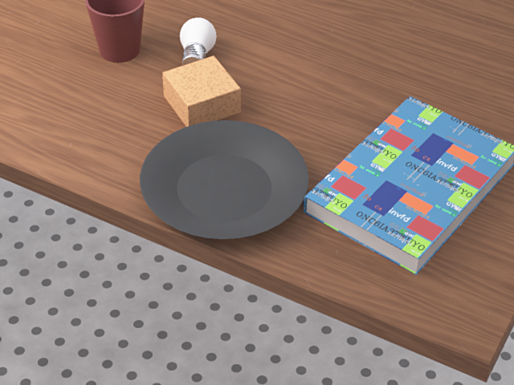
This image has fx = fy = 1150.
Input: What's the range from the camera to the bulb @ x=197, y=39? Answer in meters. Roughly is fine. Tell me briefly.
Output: The depth is 1.3 m.
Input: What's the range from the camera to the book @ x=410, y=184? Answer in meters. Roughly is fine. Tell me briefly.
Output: The depth is 1.2 m.
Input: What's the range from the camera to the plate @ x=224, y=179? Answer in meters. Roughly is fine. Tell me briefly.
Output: The depth is 1.2 m.
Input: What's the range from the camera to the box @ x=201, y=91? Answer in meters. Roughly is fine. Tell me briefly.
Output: The depth is 1.3 m.
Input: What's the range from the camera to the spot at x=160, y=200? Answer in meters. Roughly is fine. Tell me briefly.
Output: The depth is 1.2 m.
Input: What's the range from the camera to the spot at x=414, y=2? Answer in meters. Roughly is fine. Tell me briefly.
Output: The depth is 1.5 m.
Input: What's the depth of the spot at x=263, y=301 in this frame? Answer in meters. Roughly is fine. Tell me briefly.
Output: Depth: 2.1 m.
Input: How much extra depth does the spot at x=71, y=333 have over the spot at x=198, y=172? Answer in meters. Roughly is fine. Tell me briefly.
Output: 0.8 m behind.
